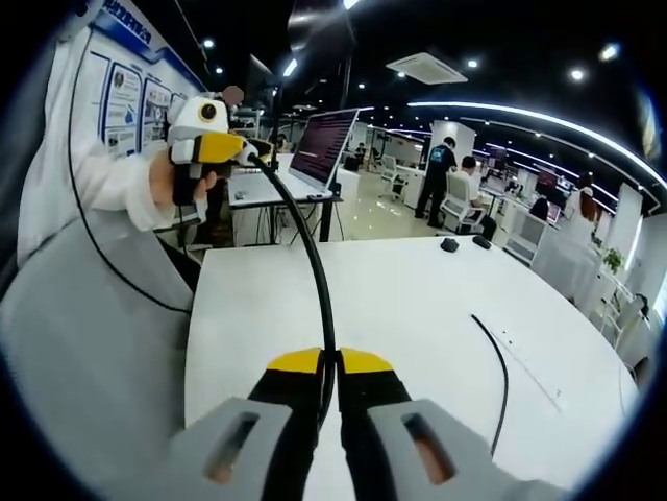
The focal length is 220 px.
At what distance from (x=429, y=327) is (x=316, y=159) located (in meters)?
0.54

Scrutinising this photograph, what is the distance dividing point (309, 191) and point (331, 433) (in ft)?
1.74

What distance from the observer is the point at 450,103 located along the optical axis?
11.446ft

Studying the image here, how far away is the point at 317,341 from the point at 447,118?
6.76 metres

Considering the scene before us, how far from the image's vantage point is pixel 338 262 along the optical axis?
1.844 feet

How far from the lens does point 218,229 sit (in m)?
2.13

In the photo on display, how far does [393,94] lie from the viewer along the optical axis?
13.286 ft

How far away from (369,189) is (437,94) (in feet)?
9.05

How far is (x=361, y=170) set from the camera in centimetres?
530.2

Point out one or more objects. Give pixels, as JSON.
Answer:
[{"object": "cable", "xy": [314, 262]}]

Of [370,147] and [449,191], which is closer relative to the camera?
[449,191]

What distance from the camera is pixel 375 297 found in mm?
450

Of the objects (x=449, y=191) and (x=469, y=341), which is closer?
(x=469, y=341)

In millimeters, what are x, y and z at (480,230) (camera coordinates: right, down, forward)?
(1967, -284, 2463)

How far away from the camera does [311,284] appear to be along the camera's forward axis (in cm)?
46.8

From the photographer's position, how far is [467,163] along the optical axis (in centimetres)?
223.1

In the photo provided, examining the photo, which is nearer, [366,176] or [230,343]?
[230,343]

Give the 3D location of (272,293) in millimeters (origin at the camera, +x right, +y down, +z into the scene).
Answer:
(-123, 84, 422)
